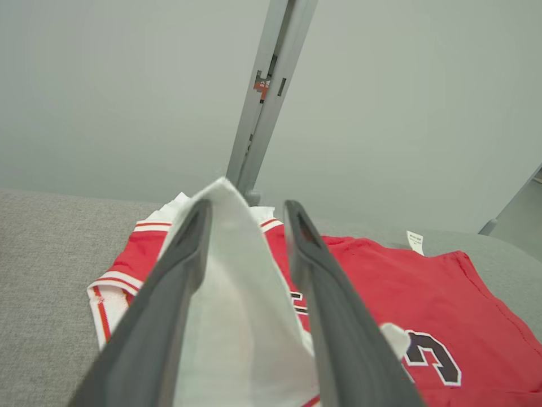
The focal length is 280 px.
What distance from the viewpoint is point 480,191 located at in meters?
0.94

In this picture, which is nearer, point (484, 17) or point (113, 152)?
point (113, 152)

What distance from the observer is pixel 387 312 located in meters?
0.27

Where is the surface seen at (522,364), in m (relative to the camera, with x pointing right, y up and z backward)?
(0.237, -0.152, -0.275)

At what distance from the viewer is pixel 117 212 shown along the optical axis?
10.85 inches

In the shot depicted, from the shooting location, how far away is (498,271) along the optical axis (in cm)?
43.9

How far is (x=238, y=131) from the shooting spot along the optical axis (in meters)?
0.57

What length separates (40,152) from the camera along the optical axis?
45.6cm

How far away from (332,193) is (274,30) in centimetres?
41.5

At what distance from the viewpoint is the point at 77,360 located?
5.87 inches

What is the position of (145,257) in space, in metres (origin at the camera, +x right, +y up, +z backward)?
(-0.105, -0.046, -0.222)

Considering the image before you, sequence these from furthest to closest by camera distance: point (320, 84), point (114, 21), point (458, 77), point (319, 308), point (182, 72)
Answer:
1. point (458, 77)
2. point (320, 84)
3. point (182, 72)
4. point (114, 21)
5. point (319, 308)

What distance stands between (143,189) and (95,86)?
0.726ft

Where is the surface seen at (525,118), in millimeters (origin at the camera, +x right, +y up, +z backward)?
(714, 239, -812)

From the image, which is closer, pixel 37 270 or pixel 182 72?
pixel 37 270

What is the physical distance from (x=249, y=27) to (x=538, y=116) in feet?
2.88

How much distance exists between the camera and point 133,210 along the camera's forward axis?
0.29 metres

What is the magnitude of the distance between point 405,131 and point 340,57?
10.68 inches

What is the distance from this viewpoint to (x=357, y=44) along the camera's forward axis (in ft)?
1.77

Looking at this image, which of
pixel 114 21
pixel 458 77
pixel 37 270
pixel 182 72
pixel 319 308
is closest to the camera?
pixel 319 308

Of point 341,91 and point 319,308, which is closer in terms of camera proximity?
point 319,308

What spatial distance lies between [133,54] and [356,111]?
46.6 centimetres

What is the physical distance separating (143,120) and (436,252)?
1.755ft
